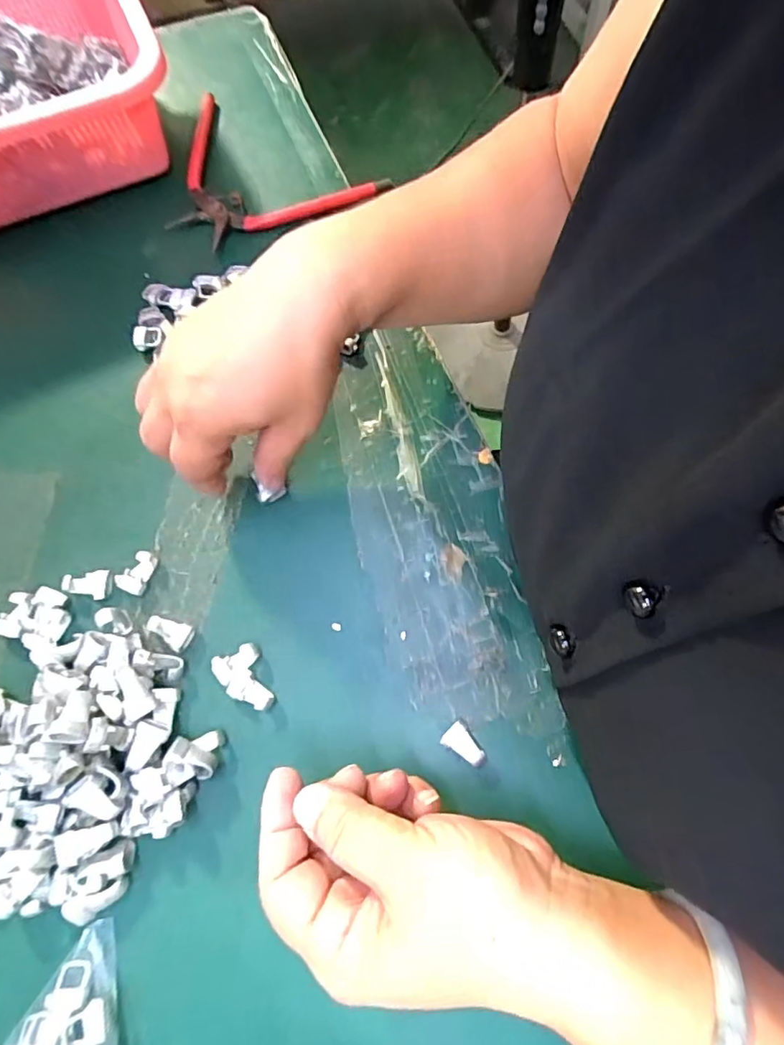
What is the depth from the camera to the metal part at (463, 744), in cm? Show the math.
Edge pixels: (446, 730), (485, 761)
True span across the line of sight ≈ 2.5 cm
Span in pixels = sqrt((485 - 446)^2 + (761 - 730)^2) = 50 px
Focal length ≈ 530 px
Distance = focal length * true span / span in pixels = 530 * 2.5 / 50 = 26.5 cm
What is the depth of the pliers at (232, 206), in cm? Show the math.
Edge pixels: (203, 96), (390, 188)
True span across the line of sight ≈ 14.7 cm
Span in pixels = sqrt((390 - 203)^2 + (188 - 96)^2) = 208 px
Distance = focal length * true span / span in pixels = 530 * 14.7 / 208 = 37.5 cm
